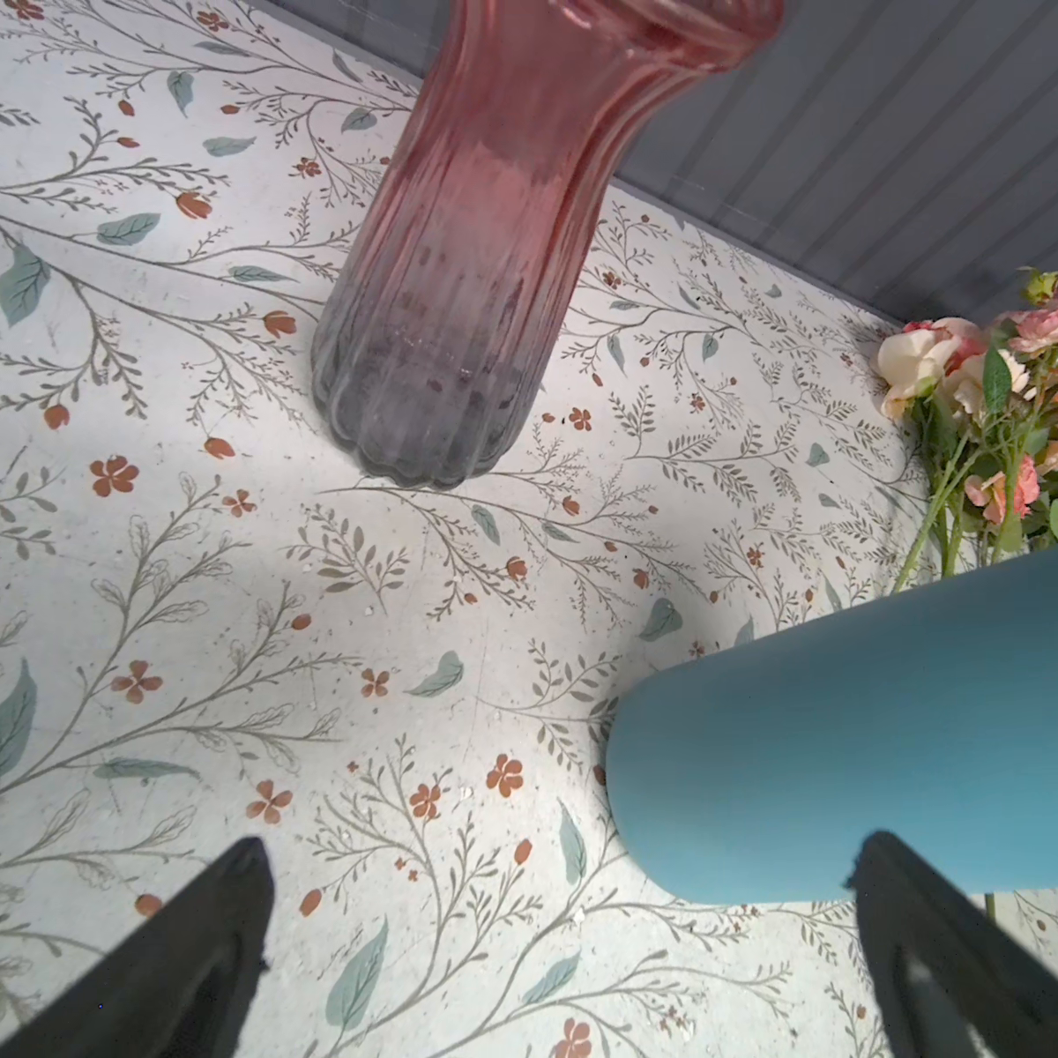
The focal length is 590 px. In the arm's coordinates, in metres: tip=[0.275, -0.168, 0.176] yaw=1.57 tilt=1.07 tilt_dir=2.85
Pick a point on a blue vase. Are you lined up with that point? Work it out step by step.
Blue vase: at (997, 724)
Spot straight below the gripper: (364, 883)
Gap right in the image ≈ 0.109 m
Gap up in the image ≈ 0.029 m
Image right, in the arm's axes = (cos(yaw), sin(yaw)) = (cos(1.57), sin(1.57)) = (0.001, 1.000)
Image up, in the arm's axes = (-sin(yaw), cos(yaw)) = (-1.000, 0.001)
Move = gap right × image right + gap up × image up = 0.109 × (0.001, 1.000) + 0.029 × (-1.000, 0.001) = (-0.029, 0.109) m
Goal = tip + move = (0.275, -0.168) + (-0.029, 0.109) = (0.246, -0.059) m
Distance to move = √((-0.029)² + 0.109²) = 0.113 m
Lined up (within 0.02 m)? 0.113 ≥ 0.02, so no
